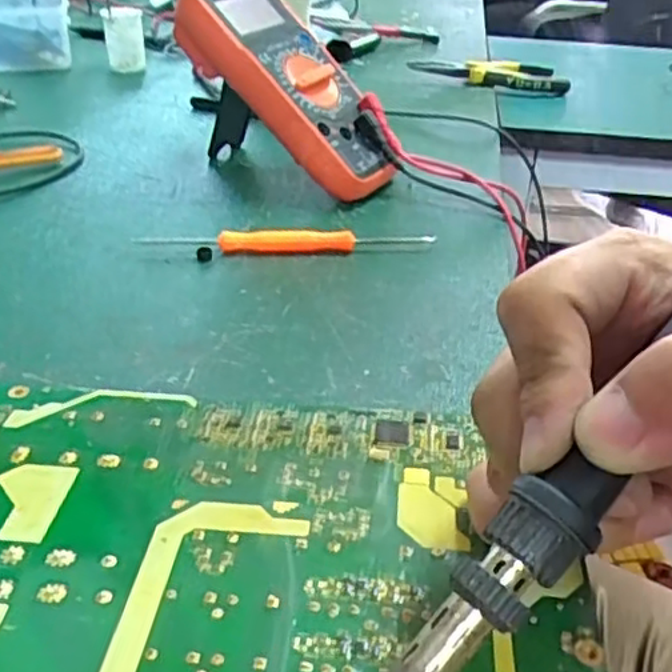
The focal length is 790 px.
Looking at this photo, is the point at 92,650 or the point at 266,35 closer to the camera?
the point at 92,650

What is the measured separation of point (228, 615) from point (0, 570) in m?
0.067

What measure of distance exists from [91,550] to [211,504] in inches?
1.46

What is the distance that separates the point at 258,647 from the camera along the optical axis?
0.672 feet

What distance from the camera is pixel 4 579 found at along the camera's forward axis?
22.2 centimetres

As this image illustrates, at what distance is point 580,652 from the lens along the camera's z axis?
0.205 meters

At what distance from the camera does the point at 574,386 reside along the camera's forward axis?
0.589 ft

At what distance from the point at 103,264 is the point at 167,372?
0.122m

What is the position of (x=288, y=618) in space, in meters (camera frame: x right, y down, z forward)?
(-0.013, 0.076, 0.212)

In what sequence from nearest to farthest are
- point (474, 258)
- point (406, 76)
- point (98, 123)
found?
point (474, 258), point (98, 123), point (406, 76)

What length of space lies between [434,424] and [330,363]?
102 millimetres

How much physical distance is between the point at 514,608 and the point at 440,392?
7.47 inches

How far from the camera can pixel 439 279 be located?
445 millimetres

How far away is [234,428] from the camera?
10.96 inches

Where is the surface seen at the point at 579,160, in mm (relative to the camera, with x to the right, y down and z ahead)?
(218, -157, 699)

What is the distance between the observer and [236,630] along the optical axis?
8.24 inches

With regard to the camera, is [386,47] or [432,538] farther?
[386,47]

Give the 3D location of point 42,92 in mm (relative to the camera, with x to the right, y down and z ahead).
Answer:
(-259, -214, 708)

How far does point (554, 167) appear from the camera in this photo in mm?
706

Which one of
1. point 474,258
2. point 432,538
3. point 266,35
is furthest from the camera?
point 266,35

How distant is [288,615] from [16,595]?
0.245ft

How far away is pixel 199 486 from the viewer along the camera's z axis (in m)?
0.255

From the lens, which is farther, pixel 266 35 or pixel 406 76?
pixel 406 76
